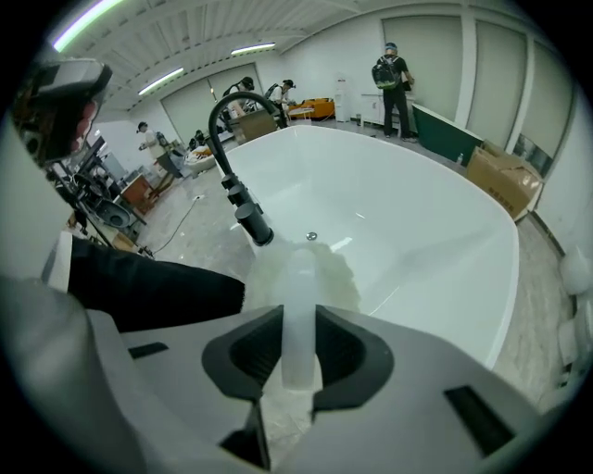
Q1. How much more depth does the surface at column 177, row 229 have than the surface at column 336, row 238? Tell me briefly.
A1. By about 56 cm.

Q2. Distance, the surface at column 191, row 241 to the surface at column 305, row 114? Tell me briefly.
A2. I get 396 cm.

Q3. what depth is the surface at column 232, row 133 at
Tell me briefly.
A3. I'd say 374 cm.

